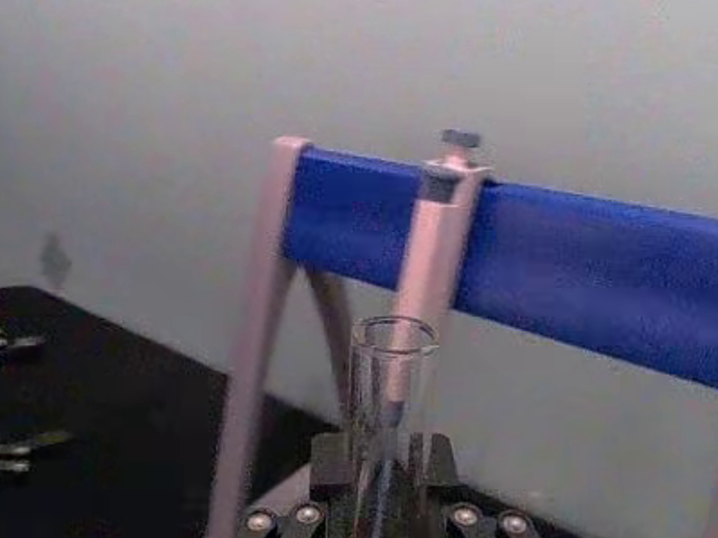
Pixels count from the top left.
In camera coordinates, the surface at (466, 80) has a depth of 18 in.
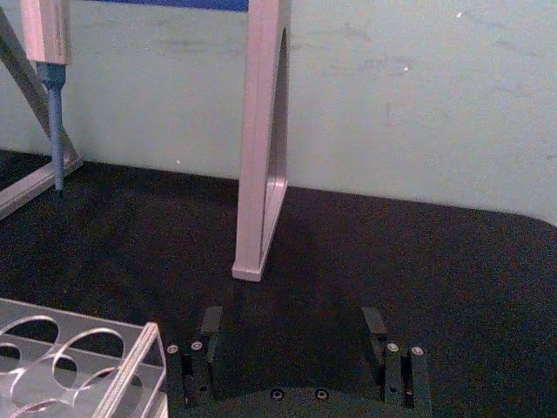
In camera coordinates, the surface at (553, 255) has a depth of 14 in.
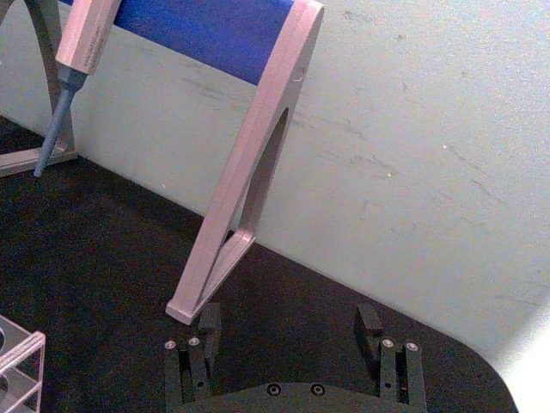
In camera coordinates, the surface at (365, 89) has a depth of 14 in.
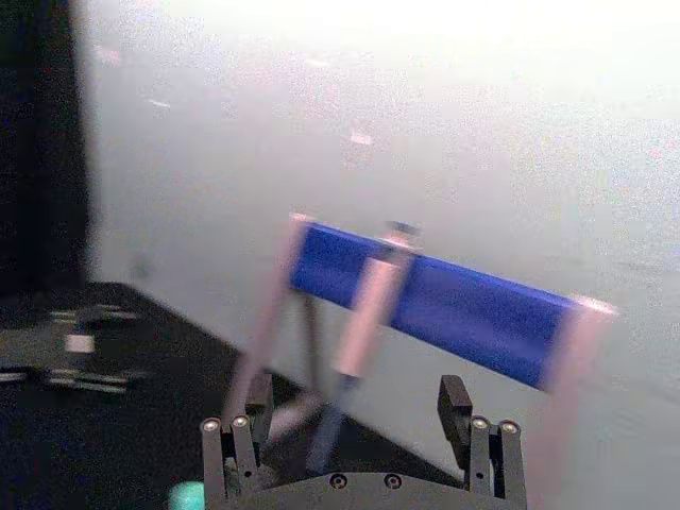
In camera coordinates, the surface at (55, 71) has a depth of 33 in.
